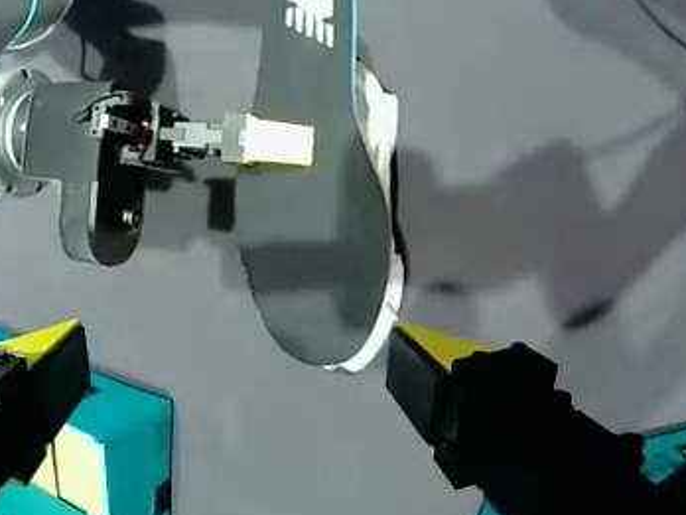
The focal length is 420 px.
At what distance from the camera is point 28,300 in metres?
0.503

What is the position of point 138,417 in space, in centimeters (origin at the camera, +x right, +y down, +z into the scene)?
(-21.5, 19.0, 40.6)

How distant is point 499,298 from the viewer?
414mm

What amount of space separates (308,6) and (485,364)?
0.231m

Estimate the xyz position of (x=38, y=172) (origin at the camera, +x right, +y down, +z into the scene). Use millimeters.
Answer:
(-181, -45, 198)

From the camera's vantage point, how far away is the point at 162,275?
1.530 feet

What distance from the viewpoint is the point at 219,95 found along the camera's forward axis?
44.5cm

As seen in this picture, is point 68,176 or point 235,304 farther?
point 235,304

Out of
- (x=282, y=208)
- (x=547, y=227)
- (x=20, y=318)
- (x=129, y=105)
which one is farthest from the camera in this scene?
(x=20, y=318)

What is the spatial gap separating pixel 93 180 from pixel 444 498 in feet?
1.589

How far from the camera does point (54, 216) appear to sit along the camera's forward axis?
488mm

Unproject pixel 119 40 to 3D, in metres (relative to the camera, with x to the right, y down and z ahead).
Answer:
(-0.305, -0.297, 0.461)

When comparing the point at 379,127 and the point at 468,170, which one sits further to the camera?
the point at 468,170

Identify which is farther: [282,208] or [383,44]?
[383,44]

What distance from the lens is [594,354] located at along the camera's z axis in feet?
1.315

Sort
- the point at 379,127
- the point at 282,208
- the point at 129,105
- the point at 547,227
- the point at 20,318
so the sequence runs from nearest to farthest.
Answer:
1. the point at 129,105
2. the point at 282,208
3. the point at 379,127
4. the point at 547,227
5. the point at 20,318

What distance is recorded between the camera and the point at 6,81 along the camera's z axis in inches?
7.49

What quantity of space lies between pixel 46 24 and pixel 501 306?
0.523 meters

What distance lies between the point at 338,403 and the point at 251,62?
400 mm

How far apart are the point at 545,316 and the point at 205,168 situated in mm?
414

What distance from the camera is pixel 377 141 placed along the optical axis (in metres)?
0.337

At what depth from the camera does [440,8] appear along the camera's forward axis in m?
0.403

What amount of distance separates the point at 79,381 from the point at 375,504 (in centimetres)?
45.1
